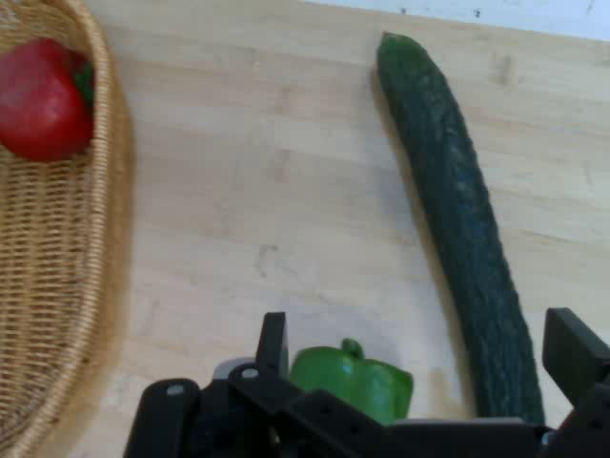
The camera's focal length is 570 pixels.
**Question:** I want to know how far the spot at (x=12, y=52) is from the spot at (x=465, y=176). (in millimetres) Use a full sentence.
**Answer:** The distance of the spot at (x=12, y=52) from the spot at (x=465, y=176) is about 291 mm.

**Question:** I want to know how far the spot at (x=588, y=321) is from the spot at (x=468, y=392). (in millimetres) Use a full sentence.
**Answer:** The distance of the spot at (x=588, y=321) from the spot at (x=468, y=392) is about 83 mm.

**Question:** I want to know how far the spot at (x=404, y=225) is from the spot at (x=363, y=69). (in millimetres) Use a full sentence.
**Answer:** The distance of the spot at (x=404, y=225) from the spot at (x=363, y=69) is about 126 mm.

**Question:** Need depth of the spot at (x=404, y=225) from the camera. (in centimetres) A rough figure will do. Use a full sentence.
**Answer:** The spot at (x=404, y=225) is at a depth of 38 cm.

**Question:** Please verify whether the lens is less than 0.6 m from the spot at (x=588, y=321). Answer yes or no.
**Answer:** Yes.

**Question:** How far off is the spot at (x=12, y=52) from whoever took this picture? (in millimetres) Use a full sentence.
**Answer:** Measured from the camera, the spot at (x=12, y=52) is 365 mm away.

